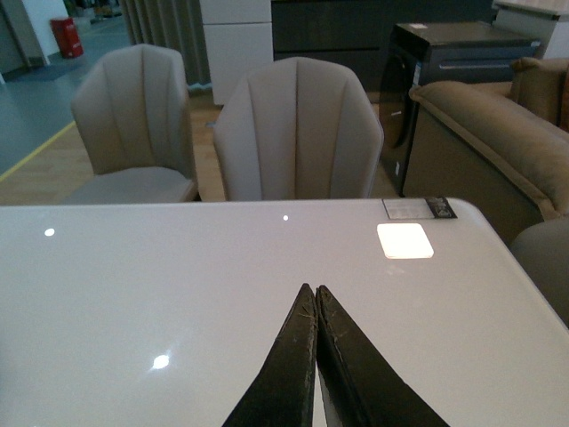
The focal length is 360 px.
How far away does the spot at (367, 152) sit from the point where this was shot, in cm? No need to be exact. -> 94 cm.
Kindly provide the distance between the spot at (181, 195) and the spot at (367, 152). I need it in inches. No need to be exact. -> 29 in.
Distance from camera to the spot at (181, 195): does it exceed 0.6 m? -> Yes.
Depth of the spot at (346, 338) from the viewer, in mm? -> 77 mm.
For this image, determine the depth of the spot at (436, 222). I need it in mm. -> 733 mm.
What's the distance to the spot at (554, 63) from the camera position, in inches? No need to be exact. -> 54 in.
